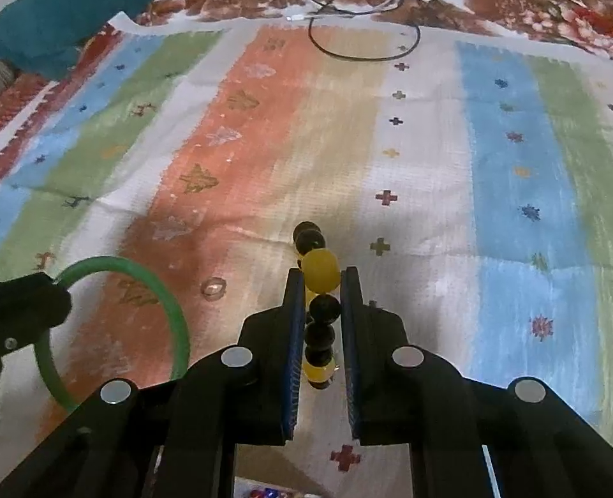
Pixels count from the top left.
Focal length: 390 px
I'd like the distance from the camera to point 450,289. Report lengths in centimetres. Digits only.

29.1

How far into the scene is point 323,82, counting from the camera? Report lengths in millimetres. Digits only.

462

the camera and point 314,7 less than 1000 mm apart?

Yes

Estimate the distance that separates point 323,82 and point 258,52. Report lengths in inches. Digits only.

5.2

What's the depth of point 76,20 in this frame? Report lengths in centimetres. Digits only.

57.5

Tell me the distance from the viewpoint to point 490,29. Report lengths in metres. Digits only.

0.527

